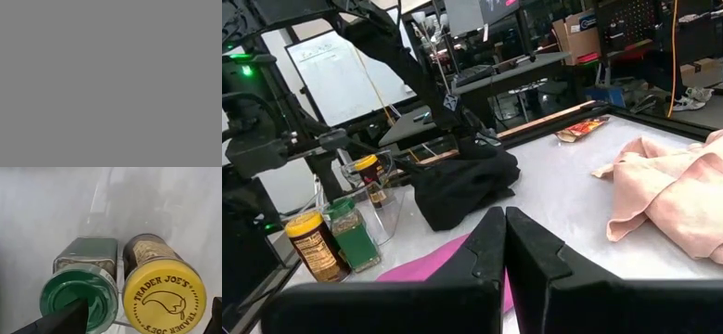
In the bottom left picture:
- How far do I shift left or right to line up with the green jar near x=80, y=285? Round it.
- 4 cm to the left to line up with the green jar near x=80, y=285.
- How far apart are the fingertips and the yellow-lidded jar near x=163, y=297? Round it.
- About 1 cm from the yellow-lidded jar near x=163, y=297.
